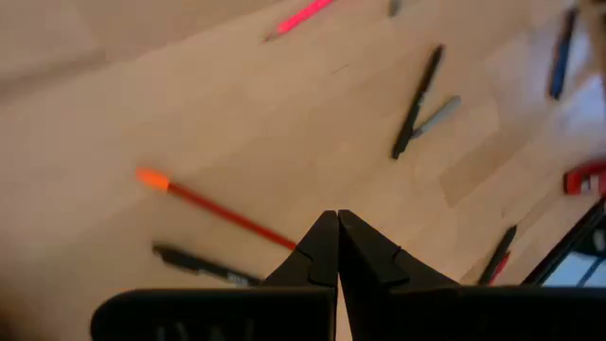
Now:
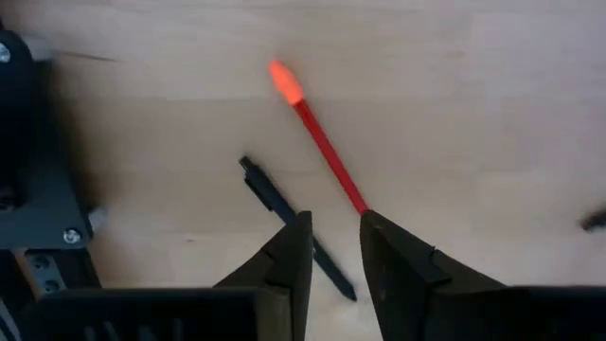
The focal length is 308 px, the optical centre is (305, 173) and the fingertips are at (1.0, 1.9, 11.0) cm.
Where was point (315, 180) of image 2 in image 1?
[216, 231]
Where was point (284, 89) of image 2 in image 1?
[154, 183]
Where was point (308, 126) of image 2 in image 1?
[190, 199]
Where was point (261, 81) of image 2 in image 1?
[136, 186]
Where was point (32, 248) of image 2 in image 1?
out of view
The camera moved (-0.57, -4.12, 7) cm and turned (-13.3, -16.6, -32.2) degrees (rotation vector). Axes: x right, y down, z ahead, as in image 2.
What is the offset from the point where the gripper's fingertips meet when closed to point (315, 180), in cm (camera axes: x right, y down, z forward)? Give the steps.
Match in image 1: (216, 231)
Lens distortion: small
Corrected for the turn = (216, 231) rotated by (13.3, 16.6, 32.2) degrees = (307, 131)
Parallax in y = 131 − 180 = -49 px
Pixels from centre = 131 − 173 = -42 px
Depth = (focal length × move down − pixels from centre × move ahead) ÷ parallax = (308 × (-4.12) − (-42) × 7) ÷ (-49) = (-1268.96 − (-294)) ÷ (-49) = -974.96 ÷ (-49) = 19.9 cm
Right of the camera = (x − centre x) × depth ÷ focal length = (315 − 305) × 19.9 ÷ 308 = 0.6 cm
Down from the camera = (y − centre y) × depth ÷ focal length = (180 − 173) × 19.9 ÷ 308 = 0.5 cm
From the fingertips = (right, down, depth) − fingertips = (0.6, 0.5, 19.9) − (1.0, 1.9, 11.0) = (-0.4, -1.4, 8.9) cm
If I closed now, would that point be between the fingertips? no
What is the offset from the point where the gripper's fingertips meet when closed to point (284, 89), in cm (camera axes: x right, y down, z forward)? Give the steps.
Match in image 1: (154, 183)
Lens distortion: small
Corrected for the turn = (154, 183) rotated by (13.3, 16.6, 32.2) degrees = (281, 61)
Parallax in y = 61 − 89 = -28 px
Pixels from centre = 61 − 173 = -112 px
Depth = (focal length × move down − pixels from centre × move ahead) ÷ parallax = (308 × (-4.12) − (-112) × 7) ÷ (-28) = (-1268.96 − (-784)) ÷ (-28) = -484.96 ÷ (-28) = 17.3 cm
Right of the camera = (x − centre x) × depth ÷ focal length = (284 − 305) × 17.3 ÷ 308 = -1.2 cm
Down from the camera = (y − centre y) × depth ÷ focal length = (89 − 173) × 17.3 ÷ 308 = -4.7 cm
From the fingertips = (right, down, depth) − fingertips = (-1.2, -4.7, 17.3) − (1.0, 1.9, 11.0) = (-2.2, -6.6, 6.3) cm
If I closed now, would that point be between the fingertips? no
